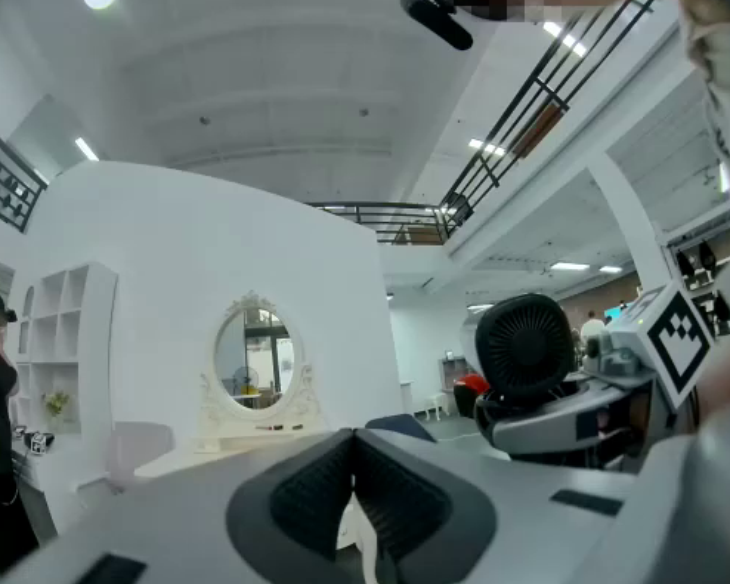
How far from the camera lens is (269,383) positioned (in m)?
1.073

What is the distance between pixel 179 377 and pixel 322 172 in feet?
16.102

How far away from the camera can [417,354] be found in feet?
12.103

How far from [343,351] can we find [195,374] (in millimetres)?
843

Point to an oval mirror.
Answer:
[256, 360]

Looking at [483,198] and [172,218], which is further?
[483,198]

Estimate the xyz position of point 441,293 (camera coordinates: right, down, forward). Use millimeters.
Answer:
(1441, 14, 4161)

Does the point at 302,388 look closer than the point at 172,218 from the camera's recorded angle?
Yes

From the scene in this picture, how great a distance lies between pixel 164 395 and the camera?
2.923ft

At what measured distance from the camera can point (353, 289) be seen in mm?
1346

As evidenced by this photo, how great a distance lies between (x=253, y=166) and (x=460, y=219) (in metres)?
4.244

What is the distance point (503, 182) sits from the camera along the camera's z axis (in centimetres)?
223.0

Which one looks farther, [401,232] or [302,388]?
[401,232]

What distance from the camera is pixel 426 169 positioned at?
4.693m

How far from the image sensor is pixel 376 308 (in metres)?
1.344

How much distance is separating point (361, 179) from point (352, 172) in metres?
0.300

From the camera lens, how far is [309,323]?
1207mm

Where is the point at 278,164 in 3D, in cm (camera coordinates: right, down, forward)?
(-179.5, -277.0, 432.7)
